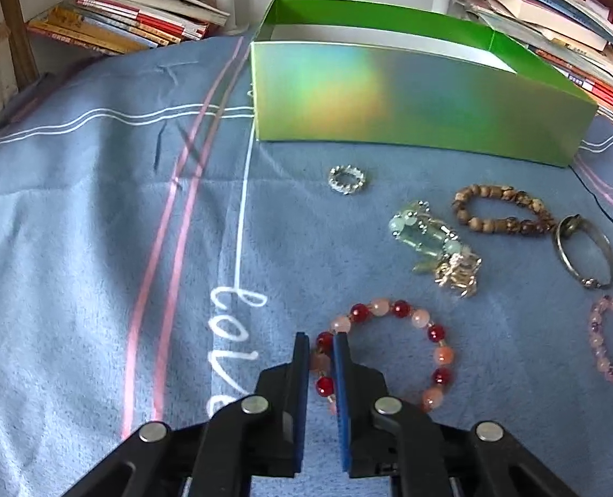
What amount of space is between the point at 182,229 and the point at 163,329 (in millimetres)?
59

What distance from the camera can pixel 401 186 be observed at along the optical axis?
196 mm

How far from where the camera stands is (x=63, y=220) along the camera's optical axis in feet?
0.567

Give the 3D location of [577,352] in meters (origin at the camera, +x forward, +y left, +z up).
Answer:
(0.124, -0.143, -0.054)

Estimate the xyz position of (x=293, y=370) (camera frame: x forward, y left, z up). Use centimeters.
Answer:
(9.4, 0.4, -3.7)

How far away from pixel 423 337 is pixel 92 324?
15.4 cm

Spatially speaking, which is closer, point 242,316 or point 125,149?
point 242,316

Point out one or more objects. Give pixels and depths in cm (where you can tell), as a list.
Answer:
- red bracelet [386, 355]
- cloth [67, 219]: 17.3 cm

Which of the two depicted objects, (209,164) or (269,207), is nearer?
(269,207)

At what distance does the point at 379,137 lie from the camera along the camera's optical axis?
21.7cm

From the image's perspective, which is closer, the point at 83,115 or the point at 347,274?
the point at 347,274

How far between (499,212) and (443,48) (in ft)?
0.860

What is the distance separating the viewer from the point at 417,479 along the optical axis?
51 millimetres

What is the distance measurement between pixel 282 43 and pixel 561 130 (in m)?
0.224

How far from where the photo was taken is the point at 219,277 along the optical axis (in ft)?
0.498

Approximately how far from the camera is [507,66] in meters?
0.293

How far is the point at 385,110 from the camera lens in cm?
19.9

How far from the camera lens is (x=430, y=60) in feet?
0.549
